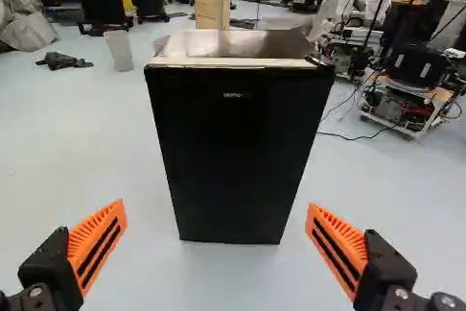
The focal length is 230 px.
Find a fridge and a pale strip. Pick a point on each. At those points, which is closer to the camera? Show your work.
Fridge: pixel (238, 152), depth ≈ 69.7 cm
Pale strip: pixel (238, 63), depth ≈ 56.8 cm
Depths: 56.8 < 69.7
Closer to the camera: pale strip
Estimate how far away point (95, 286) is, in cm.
90.1
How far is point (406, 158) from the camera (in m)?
1.50
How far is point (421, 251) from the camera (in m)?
1.02
